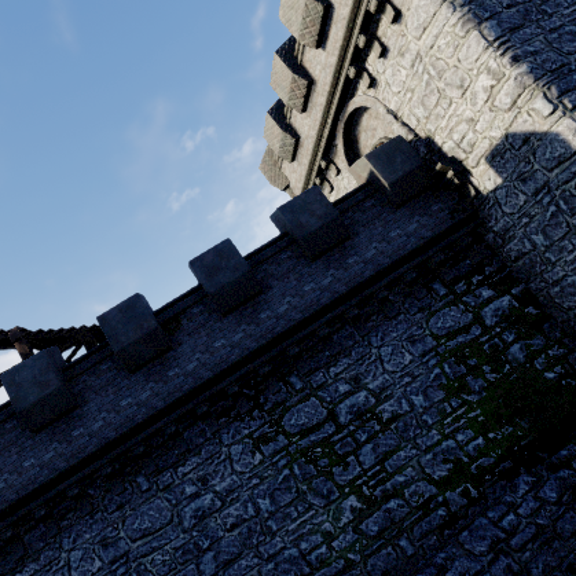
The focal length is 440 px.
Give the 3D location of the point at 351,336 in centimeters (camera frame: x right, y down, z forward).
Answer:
(177, 144, 1269)

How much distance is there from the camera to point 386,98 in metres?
14.8

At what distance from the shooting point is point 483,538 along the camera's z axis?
10363 millimetres

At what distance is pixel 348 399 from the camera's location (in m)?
12.0

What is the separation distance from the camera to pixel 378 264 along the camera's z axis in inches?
511

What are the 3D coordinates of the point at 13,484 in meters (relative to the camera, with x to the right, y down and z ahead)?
(-7.28, 5.19, 10.55)

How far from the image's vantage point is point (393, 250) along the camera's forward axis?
13156mm

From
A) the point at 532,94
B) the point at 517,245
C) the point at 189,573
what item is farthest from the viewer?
the point at 517,245

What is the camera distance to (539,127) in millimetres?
11252

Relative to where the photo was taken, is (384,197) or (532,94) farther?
(384,197)

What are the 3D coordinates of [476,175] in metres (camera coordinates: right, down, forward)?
(5.18, -3.03, 13.22)

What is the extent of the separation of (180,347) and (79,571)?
21.0 ft

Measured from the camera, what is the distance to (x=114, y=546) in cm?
1047

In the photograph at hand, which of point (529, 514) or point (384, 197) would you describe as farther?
point (384, 197)

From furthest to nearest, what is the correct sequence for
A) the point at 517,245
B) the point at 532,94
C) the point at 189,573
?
the point at 517,245 → the point at 532,94 → the point at 189,573

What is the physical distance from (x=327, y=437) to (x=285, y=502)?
2036 mm

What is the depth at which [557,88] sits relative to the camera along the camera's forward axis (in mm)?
11093

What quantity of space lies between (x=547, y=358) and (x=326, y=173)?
11.0 metres

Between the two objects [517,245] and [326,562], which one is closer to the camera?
[326,562]

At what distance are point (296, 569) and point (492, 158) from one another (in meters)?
11.8

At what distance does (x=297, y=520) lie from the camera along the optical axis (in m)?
10.8

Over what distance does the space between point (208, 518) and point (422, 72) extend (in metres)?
13.5

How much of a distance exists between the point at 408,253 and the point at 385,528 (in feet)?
24.6
